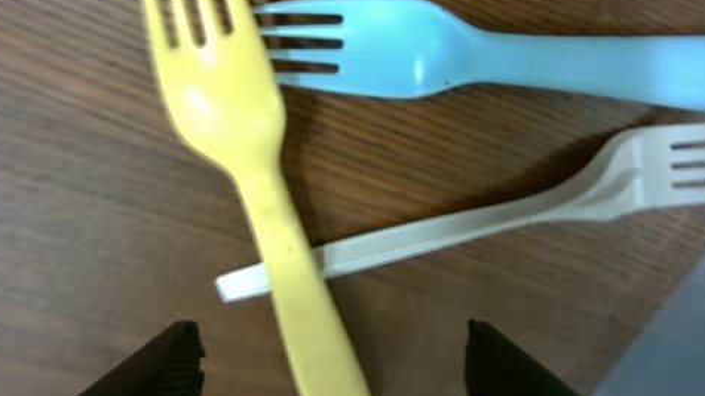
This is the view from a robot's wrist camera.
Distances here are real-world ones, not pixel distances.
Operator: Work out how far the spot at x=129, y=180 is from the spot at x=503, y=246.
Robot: 0.116 m
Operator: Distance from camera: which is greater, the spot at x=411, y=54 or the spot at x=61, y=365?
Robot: the spot at x=61, y=365
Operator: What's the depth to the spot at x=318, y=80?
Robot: 0.126 m
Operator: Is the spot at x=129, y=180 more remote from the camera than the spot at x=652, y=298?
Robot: no
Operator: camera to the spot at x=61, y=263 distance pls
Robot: 0.144 m
